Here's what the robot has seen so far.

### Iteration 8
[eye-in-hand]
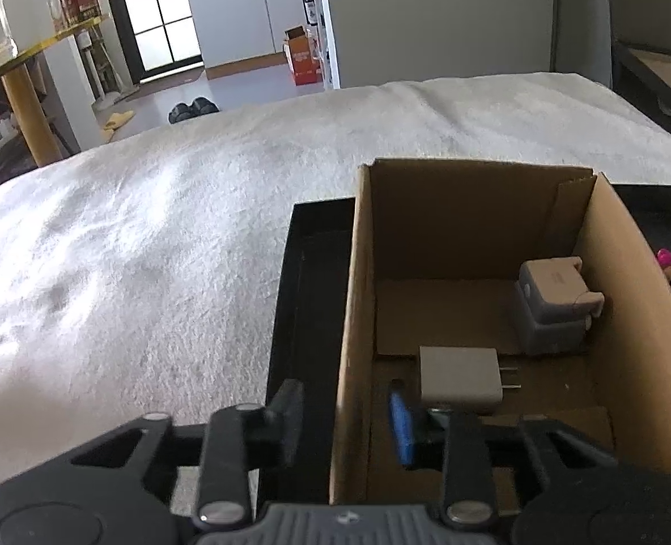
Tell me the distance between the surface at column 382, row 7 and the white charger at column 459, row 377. About 1.505 m
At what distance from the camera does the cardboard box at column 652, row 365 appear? About 0.159 m

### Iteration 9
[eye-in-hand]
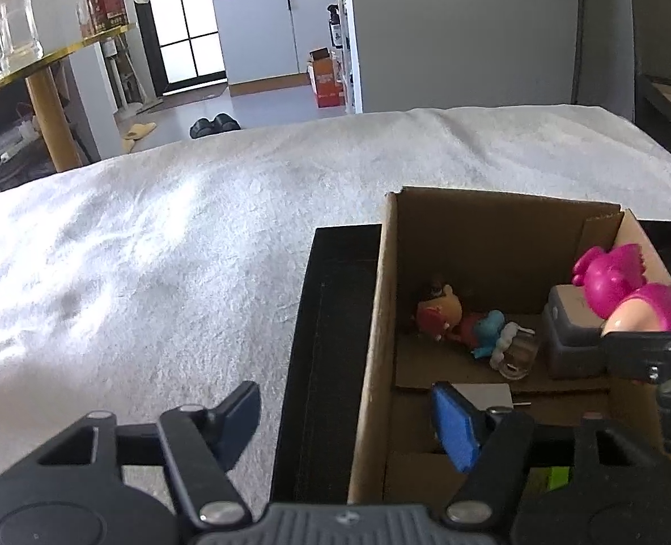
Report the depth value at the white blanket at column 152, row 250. About 0.423 m
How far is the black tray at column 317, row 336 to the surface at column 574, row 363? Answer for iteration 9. About 0.168 m
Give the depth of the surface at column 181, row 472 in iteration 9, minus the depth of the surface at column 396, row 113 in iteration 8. -0.497 m
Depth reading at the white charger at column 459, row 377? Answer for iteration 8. About 0.216 m
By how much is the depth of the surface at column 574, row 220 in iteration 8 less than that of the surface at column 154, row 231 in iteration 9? 0.214 m
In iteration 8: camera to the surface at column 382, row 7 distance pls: About 1.313 m
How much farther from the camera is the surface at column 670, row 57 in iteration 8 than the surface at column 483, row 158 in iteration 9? 0.090 m
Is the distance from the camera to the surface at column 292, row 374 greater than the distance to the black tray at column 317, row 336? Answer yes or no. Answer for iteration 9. No
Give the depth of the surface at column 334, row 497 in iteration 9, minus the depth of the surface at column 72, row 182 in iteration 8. -0.385 m
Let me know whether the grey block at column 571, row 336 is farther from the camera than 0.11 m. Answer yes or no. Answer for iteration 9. Yes
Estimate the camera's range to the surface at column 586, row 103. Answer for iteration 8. About 0.527 m
